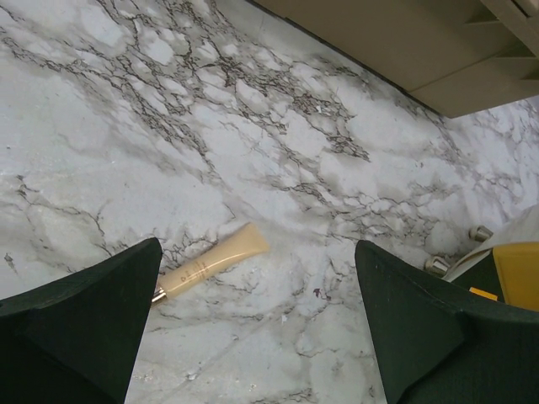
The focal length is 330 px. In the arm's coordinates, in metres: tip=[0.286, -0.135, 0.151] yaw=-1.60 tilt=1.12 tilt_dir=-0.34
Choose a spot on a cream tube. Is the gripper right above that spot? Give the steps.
Cream tube: pixel (248, 243)
Where the gripper would land: (172, 252)
Offset right in the picture ≈ 0.062 m
Offset up in the picture ≈ 0.008 m
Picture right, in the arm's axes = (cos(yaw), sin(yaw)) = (cos(-1.60), sin(-1.60)) = (-0.029, -1.000)
Picture up, in the arm's axes = (-sin(yaw), cos(yaw)) = (1.000, -0.029)
Move = offset right · picture right + offset up · picture up = 0.062 · (-0.029, -1.000) + 0.008 · (1.000, -0.029) = (0.006, -0.062) m
Goal = tip + move = (0.286, -0.135) + (0.006, -0.062) = (0.292, -0.197) m
Length of the move = √(0.006² + (-0.062)²) = 0.062 m
Lined up (within 0.02 m)? 0.062 ≥ 0.02, so no
